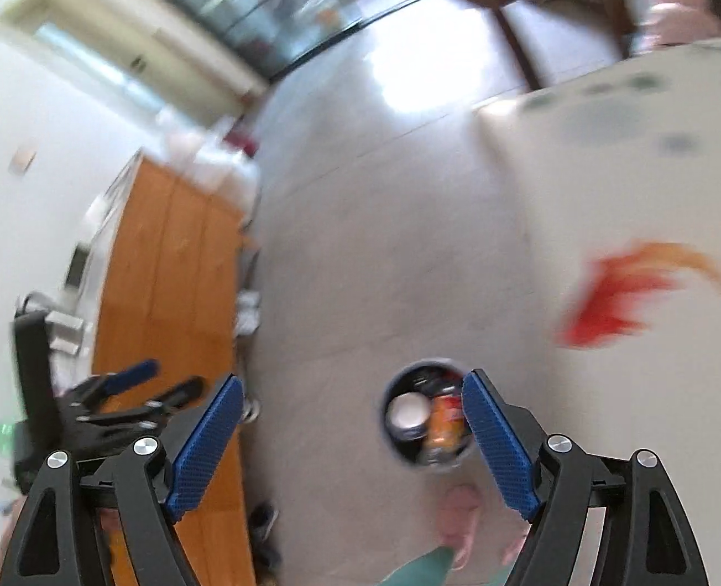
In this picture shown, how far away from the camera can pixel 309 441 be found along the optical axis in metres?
1.02

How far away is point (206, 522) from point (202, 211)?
1071 millimetres

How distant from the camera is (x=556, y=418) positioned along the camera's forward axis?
2.242 feet

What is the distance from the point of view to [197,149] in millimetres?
1267

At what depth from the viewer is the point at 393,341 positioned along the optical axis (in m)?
0.98

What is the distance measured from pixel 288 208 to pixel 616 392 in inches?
56.60

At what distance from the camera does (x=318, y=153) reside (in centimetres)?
146.3

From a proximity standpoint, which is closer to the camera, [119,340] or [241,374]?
[119,340]

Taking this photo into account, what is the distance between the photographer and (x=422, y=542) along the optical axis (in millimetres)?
735

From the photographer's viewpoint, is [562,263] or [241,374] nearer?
[562,263]

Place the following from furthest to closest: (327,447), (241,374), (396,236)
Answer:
(241,374) → (396,236) → (327,447)

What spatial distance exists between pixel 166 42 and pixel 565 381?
2.49m

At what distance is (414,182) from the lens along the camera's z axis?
3.683 ft

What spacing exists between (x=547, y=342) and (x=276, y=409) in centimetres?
90.2

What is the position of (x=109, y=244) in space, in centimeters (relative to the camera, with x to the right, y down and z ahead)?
(-74.0, -14.2, 79.3)

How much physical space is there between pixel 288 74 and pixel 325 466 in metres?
2.35

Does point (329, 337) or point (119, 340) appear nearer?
point (119, 340)

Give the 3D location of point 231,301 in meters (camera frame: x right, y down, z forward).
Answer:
(-0.465, 0.032, 1.162)

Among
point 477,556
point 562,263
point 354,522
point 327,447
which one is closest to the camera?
point 562,263

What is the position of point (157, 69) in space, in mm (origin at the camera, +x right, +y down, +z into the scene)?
(-1308, -1449, 1537)

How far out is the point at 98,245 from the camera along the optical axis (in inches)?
34.22

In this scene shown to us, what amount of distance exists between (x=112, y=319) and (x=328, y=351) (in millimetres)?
679

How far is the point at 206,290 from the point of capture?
1.07 metres
